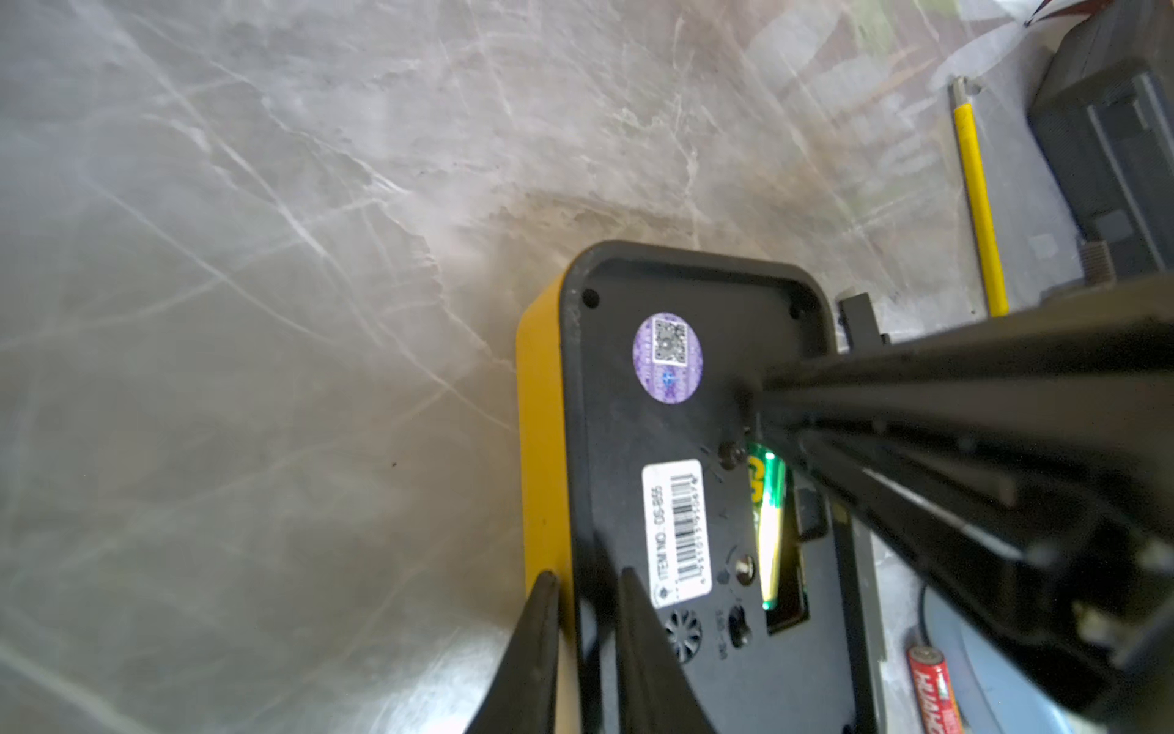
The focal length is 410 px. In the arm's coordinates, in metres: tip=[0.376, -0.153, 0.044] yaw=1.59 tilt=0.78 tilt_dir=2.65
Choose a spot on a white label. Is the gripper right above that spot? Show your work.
White label: pixel (677, 531)
Spot straight below the gripper: (584, 596)
Offset right in the picture ≈ 0.026 m
Offset up in the picture ≈ 0.011 m
Picture right, in the arm's axes = (cos(yaw), sin(yaw)) = (cos(1.59), sin(1.59)) = (-0.019, 1.000)
Picture up, in the arm's axes = (-sin(yaw), cos(yaw)) = (-1.000, -0.019)
Move = offset right × picture right + offset up × picture up = 0.026 × (-0.019, 1.000) + 0.011 × (-1.000, -0.019) = (-0.011, 0.026) m
New position = tip + move = (0.376, -0.153) + (-0.011, 0.026) = (0.365, -0.127) m
Distance to move = √((-0.011)² + 0.026²) = 0.028 m
Lined up (within 0.02 m)? 0.028 ≥ 0.02, so no
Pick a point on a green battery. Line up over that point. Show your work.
Green battery: pixel (768, 522)
Spot straight below the gripper: (584, 596)
Offset right in the picture ≈ 0.059 m
Offset up in the picture ≈ 0.011 m
Picture right, in the arm's axes = (cos(yaw), sin(yaw)) = (cos(1.59), sin(1.59)) = (-0.019, 1.000)
Picture up, in the arm's axes = (-sin(yaw), cos(yaw)) = (-1.000, -0.019)
Move = offset right × picture right + offset up × picture up = 0.059 × (-0.019, 1.000) + 0.011 × (-1.000, -0.019) = (-0.012, 0.059) m
New position = tip + move = (0.376, -0.153) + (-0.012, 0.059) = (0.364, -0.094) m
Distance to move = √((-0.012)² + 0.059²) = 0.060 m
Lined up before the move (within 0.02 m)? 0.060 ≥ 0.02, so no
